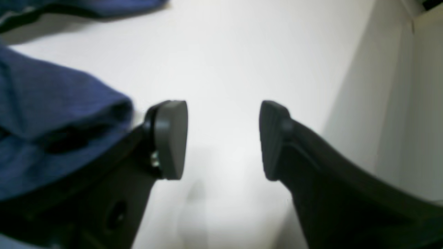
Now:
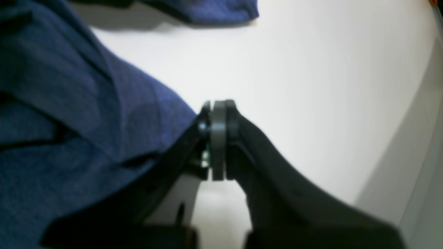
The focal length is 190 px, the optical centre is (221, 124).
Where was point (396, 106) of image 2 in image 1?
[344, 51]
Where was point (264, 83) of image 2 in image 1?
[192, 56]
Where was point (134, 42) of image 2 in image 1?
[46, 46]
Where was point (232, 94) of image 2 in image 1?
[160, 73]
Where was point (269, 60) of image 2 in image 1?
[192, 35]
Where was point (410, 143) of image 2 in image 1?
[369, 83]
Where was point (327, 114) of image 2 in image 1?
[268, 72]
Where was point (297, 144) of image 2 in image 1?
[242, 105]
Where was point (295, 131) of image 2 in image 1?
[237, 94]
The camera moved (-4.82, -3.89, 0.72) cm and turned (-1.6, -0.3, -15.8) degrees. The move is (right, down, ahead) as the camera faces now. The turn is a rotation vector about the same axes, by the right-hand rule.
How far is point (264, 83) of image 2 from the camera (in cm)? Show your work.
Match in image 1: (192, 56)
Lens distortion: small
Corrected for the turn = (192, 56) rotated by (1.6, 0.3, 15.8) degrees = (213, 45)
Parallax in x = 213 - 264 = -51 px
Pixels from centre = 213 - 221 = -8 px
Depth = (focal length * move right - pixels from centre * move ahead) / parallax = (190 * (-4.82) - (-8) * 0.72) / (-51) = (-915.8 - (-5.76)) / (-51) = -910.04 / (-51) = 17.8 cm
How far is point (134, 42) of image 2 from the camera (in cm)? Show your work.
Match in image 1: (46, 46)
Lens distortion: small
Corrected for the turn = (46, 46) rotated by (1.6, 0.3, 15.8) degrees = (74, -5)
Parallax in x = 74 - 134 = -60 px
Pixels from centre = 74 - 221 = -147 px
Depth = (focal length * move right - pixels from centre * move ahead) / parallax = (190 * (-4.82) - (-147) * 0.72) / (-60) = (-915.8 - (-105.84)) / (-60) = -809.96 / (-60) = 13.5 cm
